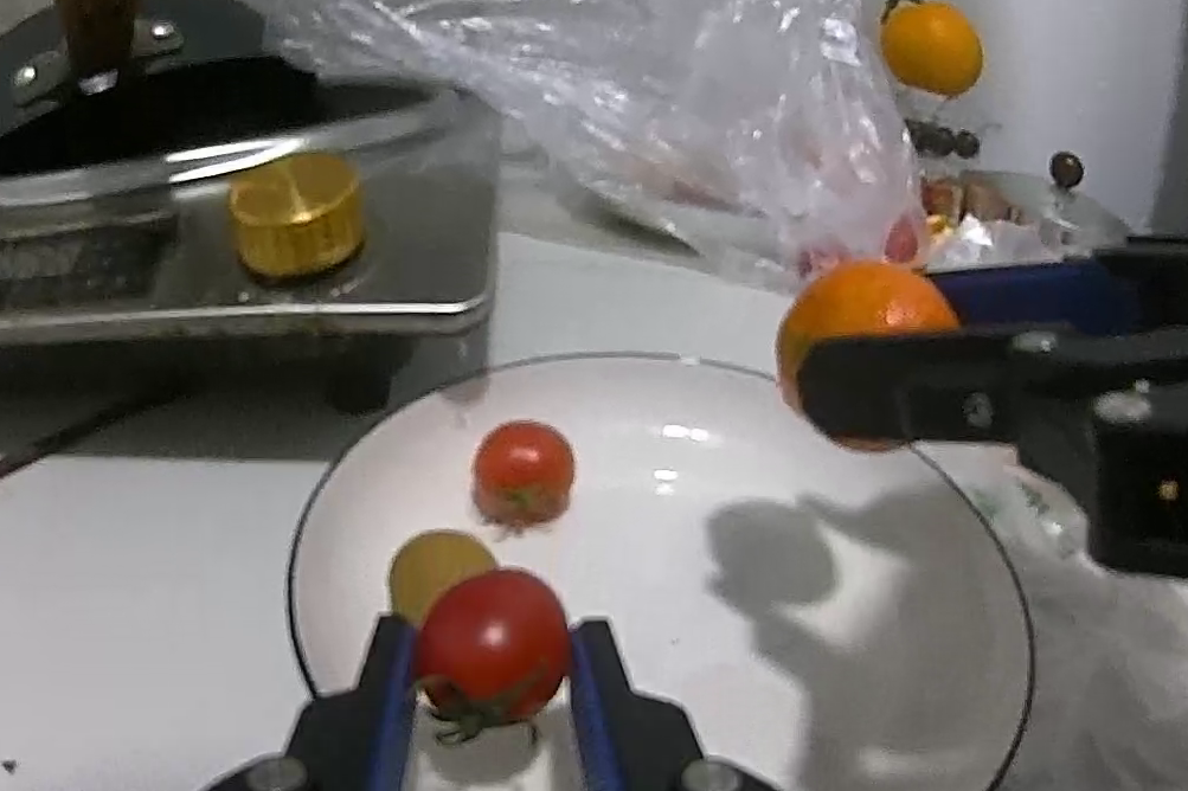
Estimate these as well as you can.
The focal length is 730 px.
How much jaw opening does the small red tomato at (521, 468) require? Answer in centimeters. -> 2.7cm
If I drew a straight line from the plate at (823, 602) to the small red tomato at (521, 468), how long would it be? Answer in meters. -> 0.089m
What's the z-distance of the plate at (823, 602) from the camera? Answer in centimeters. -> 17.6cm
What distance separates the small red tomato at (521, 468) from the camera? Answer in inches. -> 7.5in
